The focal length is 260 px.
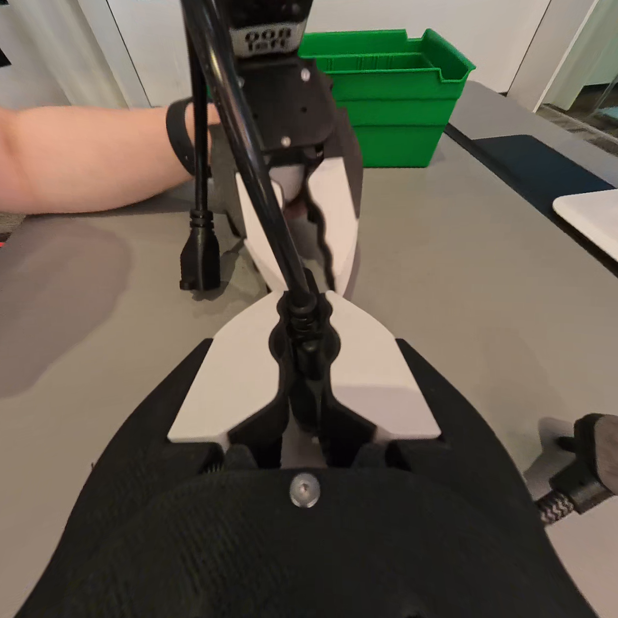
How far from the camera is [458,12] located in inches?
82.10

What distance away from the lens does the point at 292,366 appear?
184 millimetres

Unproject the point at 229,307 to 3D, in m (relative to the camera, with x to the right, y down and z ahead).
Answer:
(-0.067, -0.002, 0.220)

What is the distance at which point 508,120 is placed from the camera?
1.413 ft

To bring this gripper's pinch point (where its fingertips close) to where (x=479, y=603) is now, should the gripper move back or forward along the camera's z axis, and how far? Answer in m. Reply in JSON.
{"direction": "back", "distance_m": 0.108}

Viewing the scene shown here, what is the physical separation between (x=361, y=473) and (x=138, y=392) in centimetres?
18.2

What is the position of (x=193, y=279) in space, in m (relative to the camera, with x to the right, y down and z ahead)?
(-0.093, -0.024, 0.210)

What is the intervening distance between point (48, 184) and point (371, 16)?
287.3 centimetres

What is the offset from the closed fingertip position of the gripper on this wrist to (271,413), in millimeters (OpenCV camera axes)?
(-9, 34, -75)

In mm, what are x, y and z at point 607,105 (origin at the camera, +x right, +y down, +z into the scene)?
(2757, -1877, 2395)

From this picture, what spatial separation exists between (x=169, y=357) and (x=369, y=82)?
32.9 centimetres

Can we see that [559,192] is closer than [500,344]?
No

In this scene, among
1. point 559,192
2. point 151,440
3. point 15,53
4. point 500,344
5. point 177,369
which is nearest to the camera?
point 151,440

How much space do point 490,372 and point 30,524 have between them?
0.938 ft

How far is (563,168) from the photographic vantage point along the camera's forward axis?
0.337 metres

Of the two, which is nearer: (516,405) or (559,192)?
(516,405)

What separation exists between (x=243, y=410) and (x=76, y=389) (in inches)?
7.28

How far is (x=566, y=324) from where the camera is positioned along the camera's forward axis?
0.200 m

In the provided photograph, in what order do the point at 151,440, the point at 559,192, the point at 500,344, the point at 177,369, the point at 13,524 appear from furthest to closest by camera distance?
the point at 559,192, the point at 500,344, the point at 13,524, the point at 177,369, the point at 151,440

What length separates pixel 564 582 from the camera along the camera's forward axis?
0.139 ft

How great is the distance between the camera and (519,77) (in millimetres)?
2454

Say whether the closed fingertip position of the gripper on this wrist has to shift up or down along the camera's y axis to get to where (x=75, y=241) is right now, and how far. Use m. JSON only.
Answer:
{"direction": "up", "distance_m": 0.066}

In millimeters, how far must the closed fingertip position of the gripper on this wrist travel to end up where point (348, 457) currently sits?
96

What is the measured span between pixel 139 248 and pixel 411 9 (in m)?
3.038

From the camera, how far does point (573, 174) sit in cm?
32.7

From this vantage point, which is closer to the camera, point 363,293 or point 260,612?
point 260,612

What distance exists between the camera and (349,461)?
0.150m
